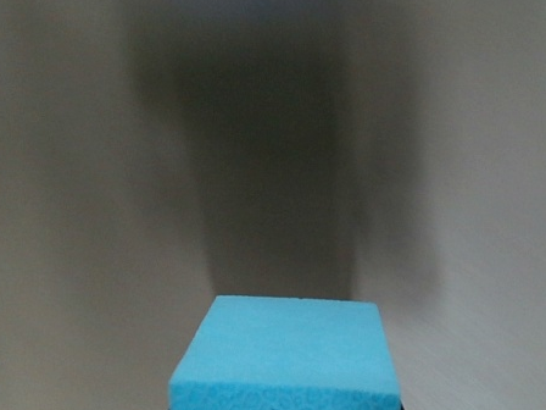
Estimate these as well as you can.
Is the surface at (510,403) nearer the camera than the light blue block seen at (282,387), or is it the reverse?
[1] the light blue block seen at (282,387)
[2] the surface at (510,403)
1
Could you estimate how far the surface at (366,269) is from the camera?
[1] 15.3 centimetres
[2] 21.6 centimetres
2
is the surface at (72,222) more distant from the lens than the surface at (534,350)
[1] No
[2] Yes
2
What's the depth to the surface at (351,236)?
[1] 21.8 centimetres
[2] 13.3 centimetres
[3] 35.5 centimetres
1
